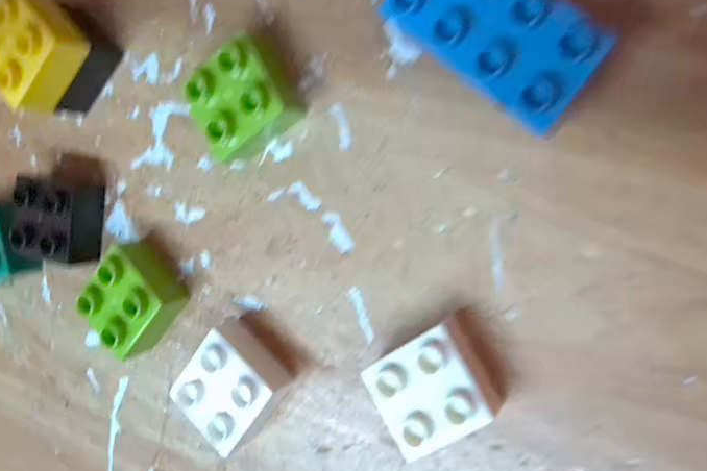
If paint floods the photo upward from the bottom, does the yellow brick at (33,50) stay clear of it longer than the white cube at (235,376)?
yes
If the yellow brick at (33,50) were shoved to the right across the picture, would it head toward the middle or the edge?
the middle
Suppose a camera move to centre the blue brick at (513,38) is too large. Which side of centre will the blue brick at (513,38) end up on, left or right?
left
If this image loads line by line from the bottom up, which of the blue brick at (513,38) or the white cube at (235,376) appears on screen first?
the white cube
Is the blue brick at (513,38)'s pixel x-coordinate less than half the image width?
no
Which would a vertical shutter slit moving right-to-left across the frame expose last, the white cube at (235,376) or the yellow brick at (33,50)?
the yellow brick
